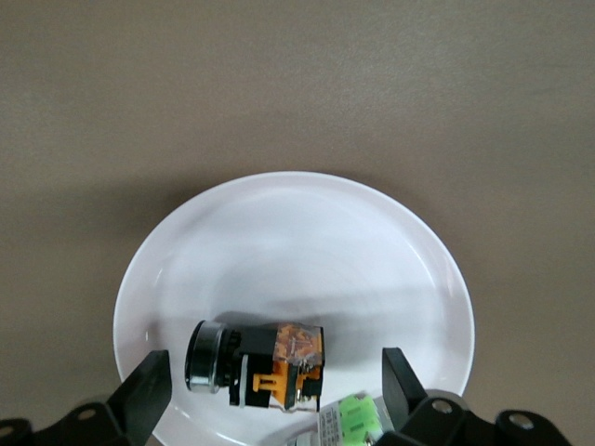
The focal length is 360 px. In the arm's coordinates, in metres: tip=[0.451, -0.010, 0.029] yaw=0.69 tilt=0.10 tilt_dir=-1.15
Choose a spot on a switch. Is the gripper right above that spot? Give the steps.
Switch: pixel (261, 363)
Going straight down, the gripper lands at: (277, 343)
Gap right in the image ~ -0.007 m
Gap up in the image ~ -0.007 m
Image right, in the arm's axes = (cos(yaw), sin(yaw)) = (cos(0.69), sin(0.69)) = (0.771, 0.637)
Image up, in the arm's axes = (-sin(yaw), cos(yaw)) = (-0.637, 0.771)
Move = gap right * image right + gap up * image up = -0.007 * (0.771, 0.637) + (-0.007) * (-0.637, 0.771) = (-0.001, -0.010) m
Goal = tip + move = (0.451, -0.010) + (-0.001, -0.010) = (0.450, -0.020) m
Length of the move = sqrt((-0.001)**2 + (-0.010)**2) = 0.010 m
Lined up (within 0.02 m)? 0.010 < 0.02, so yes
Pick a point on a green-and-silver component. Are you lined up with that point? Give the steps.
Green-and-silver component: pixel (348, 418)
Going straight down, the gripper lands at: (277, 343)
Gap right in the image ~ 0.037 m
Gap up in the image ~ -0.053 m
Image right, in the arm's axes = (cos(yaw), sin(yaw)) = (cos(0.69), sin(0.69)) = (0.771, 0.637)
Image up, in the arm's axes = (-sin(yaw), cos(yaw)) = (-0.637, 0.771)
Move = gap right * image right + gap up * image up = 0.037 * (0.771, 0.637) + (-0.053) * (-0.637, 0.771) = (0.062, -0.017) m
Goal = tip + move = (0.451, -0.010) + (0.062, -0.017) = (0.513, -0.027) m
Length of the move = sqrt(0.062**2 + (-0.017)**2) = 0.064 m
Lined up (within 0.02 m)? 0.064 >= 0.02, so no
